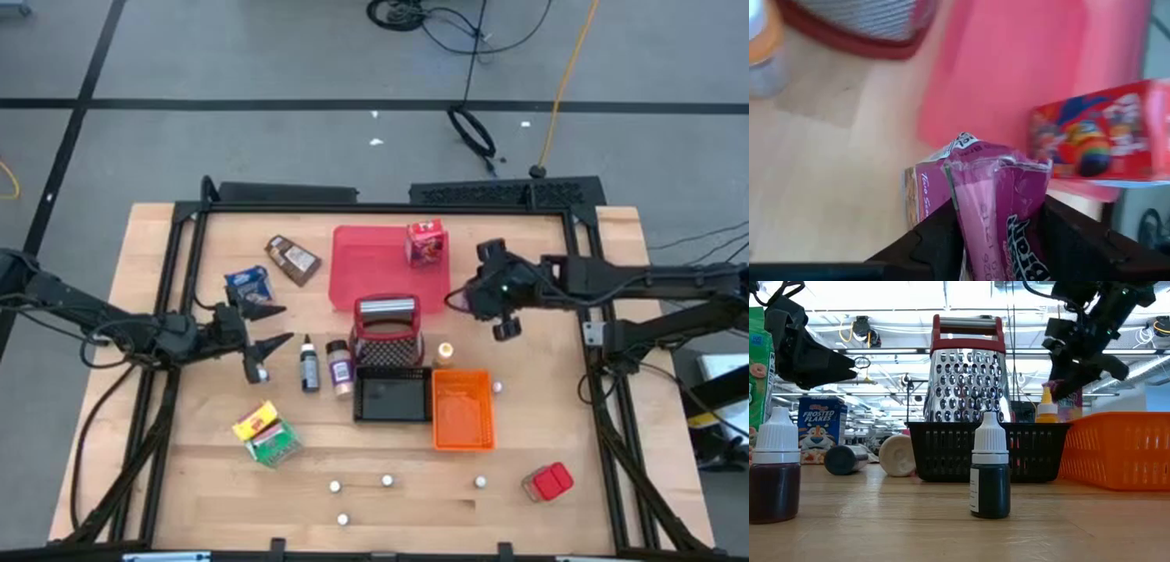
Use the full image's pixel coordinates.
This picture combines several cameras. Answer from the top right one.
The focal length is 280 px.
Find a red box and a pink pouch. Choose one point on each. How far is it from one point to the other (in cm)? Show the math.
Red box: at (1109, 130), depth ≈ 22.1 cm
Pink pouch: at (996, 234), depth ≈ 8.0 cm
Gap in the image plane ≈ 11.2 cm
Depth gap = 22.1 - 8.0 = 14.1 cm
Distance = √(gap in the image plane² + depth gap²) = √(11.2² + 14.1²) = 18.0 cm
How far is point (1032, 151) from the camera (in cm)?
28.8
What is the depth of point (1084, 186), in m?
0.25
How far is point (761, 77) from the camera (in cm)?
14.0
